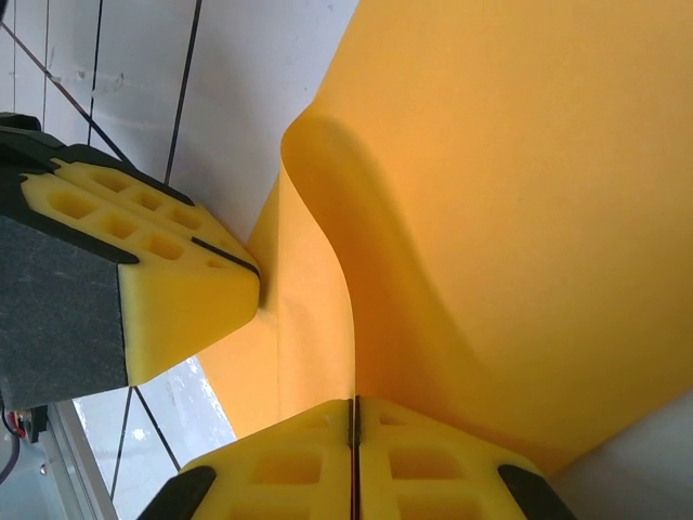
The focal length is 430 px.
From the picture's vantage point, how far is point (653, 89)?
0.198 feet

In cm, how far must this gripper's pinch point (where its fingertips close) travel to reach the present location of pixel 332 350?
2.0

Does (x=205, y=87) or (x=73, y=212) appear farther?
(x=205, y=87)

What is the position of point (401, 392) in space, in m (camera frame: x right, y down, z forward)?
(0.012, 0.029, 0.096)

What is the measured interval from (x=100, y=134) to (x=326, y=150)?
174mm

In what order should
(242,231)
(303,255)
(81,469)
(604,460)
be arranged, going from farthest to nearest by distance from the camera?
(81,469) > (242,231) > (303,255) > (604,460)

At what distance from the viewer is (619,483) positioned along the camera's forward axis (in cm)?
6.7

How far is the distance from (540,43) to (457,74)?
0.61 inches

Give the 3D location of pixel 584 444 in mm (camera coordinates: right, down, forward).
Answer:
(40, 30, 70)

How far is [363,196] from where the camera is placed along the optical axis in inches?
3.92

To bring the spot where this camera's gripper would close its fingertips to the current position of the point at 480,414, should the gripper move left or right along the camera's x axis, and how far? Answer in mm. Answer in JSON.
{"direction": "right", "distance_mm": 24}

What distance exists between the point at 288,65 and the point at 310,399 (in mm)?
91

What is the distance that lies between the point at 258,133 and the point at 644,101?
96mm

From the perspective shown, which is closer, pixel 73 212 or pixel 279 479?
pixel 279 479

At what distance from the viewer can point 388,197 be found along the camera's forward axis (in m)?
0.095

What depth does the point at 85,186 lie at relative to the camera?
116 millimetres

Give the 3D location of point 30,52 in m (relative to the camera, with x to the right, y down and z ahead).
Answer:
(-0.230, -0.155, 0.310)

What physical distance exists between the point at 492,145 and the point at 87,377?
0.355 ft

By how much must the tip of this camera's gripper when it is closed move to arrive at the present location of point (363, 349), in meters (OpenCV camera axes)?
(0.002, -0.014, 0.010)

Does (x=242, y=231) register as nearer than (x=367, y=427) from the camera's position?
No

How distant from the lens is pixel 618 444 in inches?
2.64

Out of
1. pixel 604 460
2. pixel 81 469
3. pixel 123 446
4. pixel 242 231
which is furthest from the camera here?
pixel 81 469

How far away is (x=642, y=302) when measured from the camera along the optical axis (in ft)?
0.207

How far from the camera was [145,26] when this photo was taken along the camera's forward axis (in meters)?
0.174

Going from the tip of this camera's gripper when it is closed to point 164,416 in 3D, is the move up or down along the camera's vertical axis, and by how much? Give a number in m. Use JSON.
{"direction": "down", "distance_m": 0.034}

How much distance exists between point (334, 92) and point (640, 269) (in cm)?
7.5

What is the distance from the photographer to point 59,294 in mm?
96
